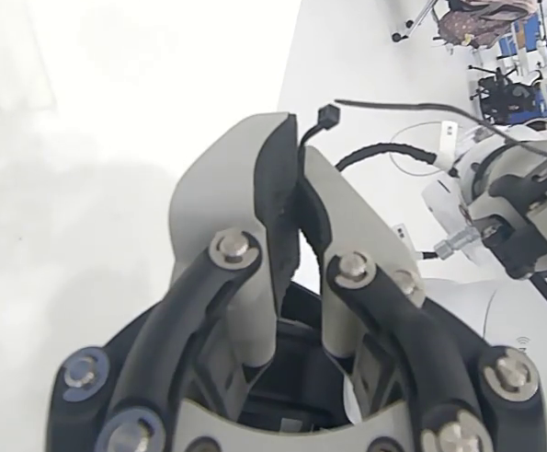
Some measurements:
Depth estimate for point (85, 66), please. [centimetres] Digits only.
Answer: 26.6
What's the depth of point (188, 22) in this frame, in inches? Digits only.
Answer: 13.4
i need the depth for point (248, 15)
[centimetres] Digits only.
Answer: 41.2
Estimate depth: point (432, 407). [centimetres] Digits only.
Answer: 6.6
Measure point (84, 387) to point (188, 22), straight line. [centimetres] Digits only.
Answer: 32.9
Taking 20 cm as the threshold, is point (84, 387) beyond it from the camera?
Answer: No
